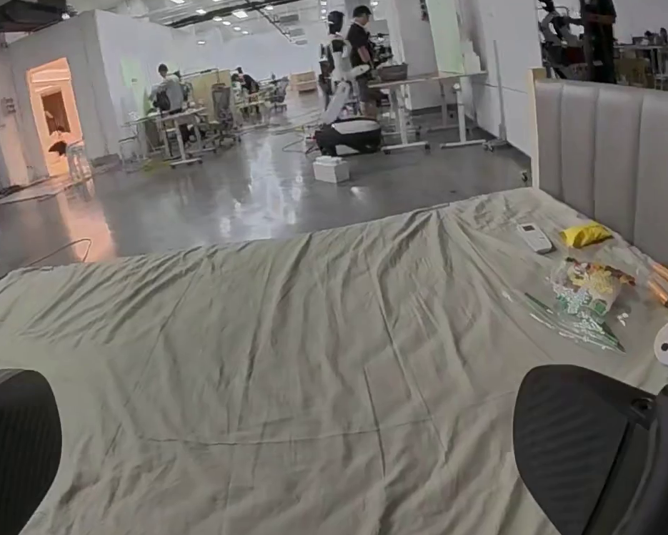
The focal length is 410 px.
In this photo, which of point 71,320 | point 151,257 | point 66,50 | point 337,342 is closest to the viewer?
point 337,342

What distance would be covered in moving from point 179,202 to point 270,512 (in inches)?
133.22

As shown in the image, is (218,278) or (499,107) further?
(499,107)

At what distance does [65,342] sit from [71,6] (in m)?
6.840

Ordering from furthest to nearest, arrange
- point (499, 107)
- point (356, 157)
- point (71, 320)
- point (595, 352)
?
point (356, 157) → point (499, 107) → point (71, 320) → point (595, 352)

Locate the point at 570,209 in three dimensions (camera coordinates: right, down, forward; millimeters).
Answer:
(656, -128, 1003)

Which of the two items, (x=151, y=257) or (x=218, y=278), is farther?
(x=151, y=257)

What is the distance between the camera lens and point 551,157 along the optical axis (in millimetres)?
1059

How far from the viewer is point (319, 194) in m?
3.036

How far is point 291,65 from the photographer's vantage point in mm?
5817

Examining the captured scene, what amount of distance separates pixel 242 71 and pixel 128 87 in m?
1.889

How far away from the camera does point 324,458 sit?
0.517 m

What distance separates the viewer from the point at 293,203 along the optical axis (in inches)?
116.40

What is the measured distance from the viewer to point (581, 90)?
83.9 centimetres

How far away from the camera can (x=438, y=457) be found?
49.1 cm

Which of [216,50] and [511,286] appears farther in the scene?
[216,50]

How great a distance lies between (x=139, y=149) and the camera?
555.0 cm

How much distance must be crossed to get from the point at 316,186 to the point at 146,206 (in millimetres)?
1617

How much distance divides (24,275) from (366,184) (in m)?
2.430

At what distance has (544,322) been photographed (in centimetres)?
66.7

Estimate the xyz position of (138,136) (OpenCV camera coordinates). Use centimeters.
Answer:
(-299.3, -192.3, 546.0)

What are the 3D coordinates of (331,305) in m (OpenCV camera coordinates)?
(-0.004, 0.080, 0.842)

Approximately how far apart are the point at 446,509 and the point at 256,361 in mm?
414
